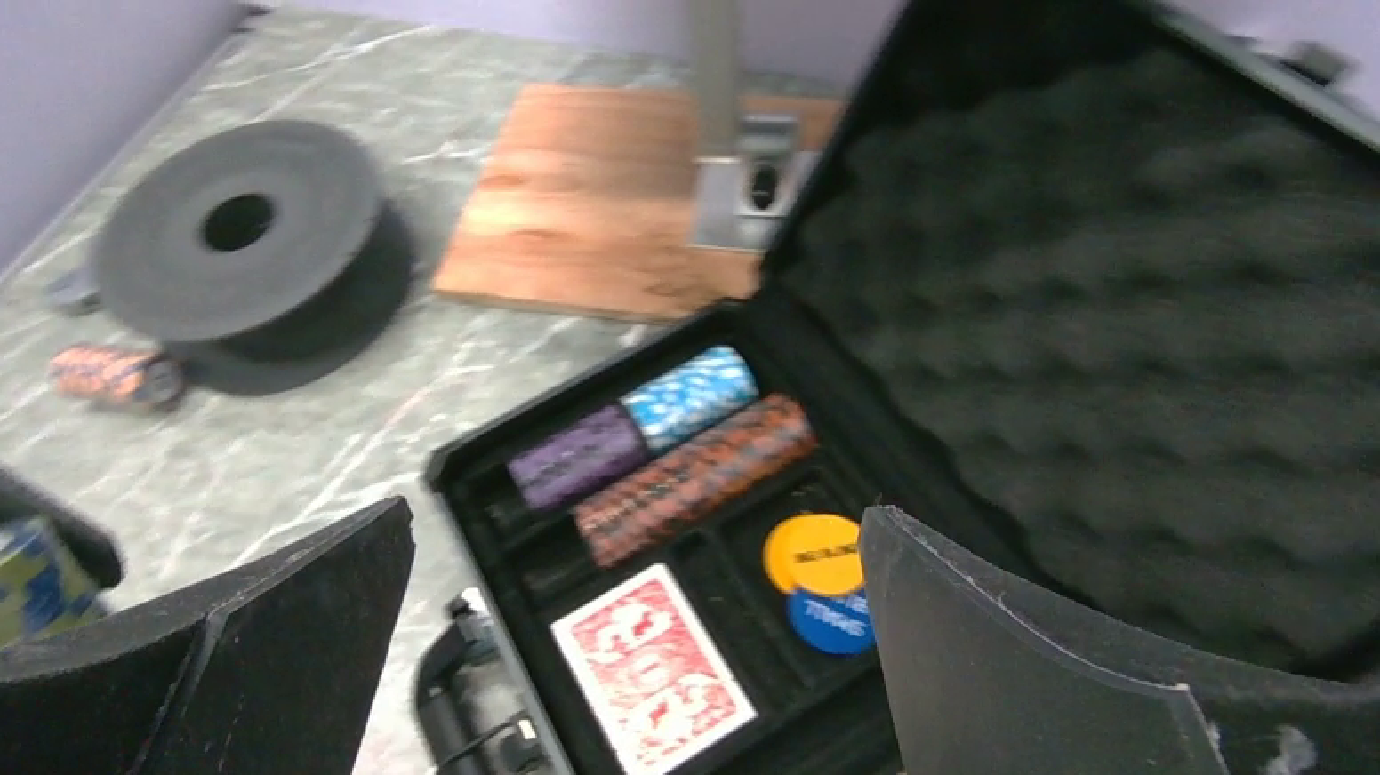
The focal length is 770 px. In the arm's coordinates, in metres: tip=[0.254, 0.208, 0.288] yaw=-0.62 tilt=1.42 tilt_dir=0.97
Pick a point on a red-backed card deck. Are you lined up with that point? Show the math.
Red-backed card deck: at (644, 658)
Going straight down, the gripper lands at: (716, 738)
Error right in the picture ≈ -0.035 m
Error up in the picture ≈ 0.038 m
Picture right, in the arm's axes = (cos(yaw), sin(yaw)) = (cos(-0.62), sin(-0.62)) = (0.814, -0.581)
Picture up, in the arm's axes = (-sin(yaw), cos(yaw)) = (0.581, 0.814)
Move = error right · picture right + error up · picture up = -0.035 · (0.814, -0.581) + 0.038 · (0.581, 0.814) = (-0.006, 0.051) m
Goal = tip + move = (0.254, 0.208) + (-0.006, 0.051) = (0.248, 0.259) m
Length of the move = √((-0.006)² + 0.051²) = 0.051 m
Lined up (within 0.02 m)? 0.051 ≥ 0.02, so no
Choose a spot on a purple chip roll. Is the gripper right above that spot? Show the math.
Purple chip roll: at (593, 454)
Going straight down, the gripper lands at: (716, 738)
Error right in the picture ≈ -0.062 m
Error up in the picture ≈ 0.145 m
Picture right, in the arm's axes = (cos(yaw), sin(yaw)) = (cos(-0.62), sin(-0.62)) = (0.814, -0.581)
Picture up, in the arm's axes = (-sin(yaw), cos(yaw)) = (0.581, 0.814)
Move = error right · picture right + error up · picture up = -0.062 · (0.814, -0.581) + 0.145 · (0.581, 0.814) = (0.034, 0.154) m
Goal = tip + move = (0.254, 0.208) + (0.034, 0.154) = (0.288, 0.362) m
Length of the move = √(0.034² + 0.154²) = 0.158 m
Lined up (within 0.02 m)? 0.158 ≥ 0.02, so no
